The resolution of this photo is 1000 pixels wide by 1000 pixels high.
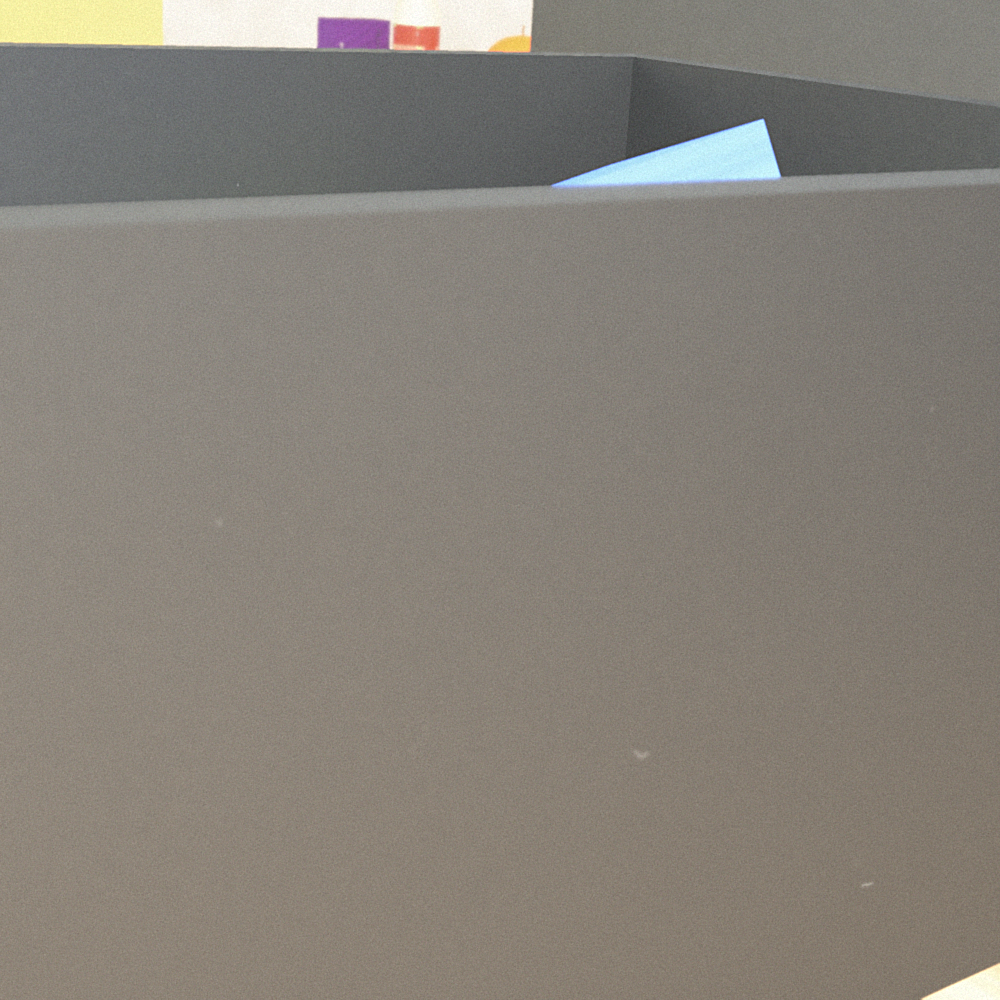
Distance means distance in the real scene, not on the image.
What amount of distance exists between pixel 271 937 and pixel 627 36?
58.0 cm

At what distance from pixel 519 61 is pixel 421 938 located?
0.251 m

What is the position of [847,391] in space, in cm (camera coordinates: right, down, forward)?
(4.1, -1.3, 19.4)

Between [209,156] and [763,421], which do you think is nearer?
[763,421]

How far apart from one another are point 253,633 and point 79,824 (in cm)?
2.3

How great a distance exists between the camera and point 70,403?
13.8cm

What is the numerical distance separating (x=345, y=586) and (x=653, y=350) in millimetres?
42

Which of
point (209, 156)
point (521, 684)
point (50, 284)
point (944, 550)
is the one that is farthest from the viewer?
point (209, 156)

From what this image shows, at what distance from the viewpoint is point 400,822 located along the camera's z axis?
17.3 cm

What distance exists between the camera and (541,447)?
0.170 meters

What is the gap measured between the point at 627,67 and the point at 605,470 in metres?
0.247

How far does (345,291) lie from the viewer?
0.150 meters

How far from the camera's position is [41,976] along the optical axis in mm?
153

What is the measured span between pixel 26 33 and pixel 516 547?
0.738 metres

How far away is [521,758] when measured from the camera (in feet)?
0.594

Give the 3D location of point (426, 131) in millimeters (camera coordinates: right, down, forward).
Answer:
(-17, -83, 372)

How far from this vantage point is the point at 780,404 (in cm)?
18.8

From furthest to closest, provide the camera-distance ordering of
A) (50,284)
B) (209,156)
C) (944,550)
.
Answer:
(209,156) → (944,550) → (50,284)

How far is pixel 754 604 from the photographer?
0.196 meters

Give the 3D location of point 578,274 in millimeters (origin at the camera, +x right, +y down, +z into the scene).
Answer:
(8, -23, 166)

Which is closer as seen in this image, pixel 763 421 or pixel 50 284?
pixel 50 284

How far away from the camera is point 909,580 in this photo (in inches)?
8.34

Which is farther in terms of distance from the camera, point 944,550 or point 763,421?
point 944,550
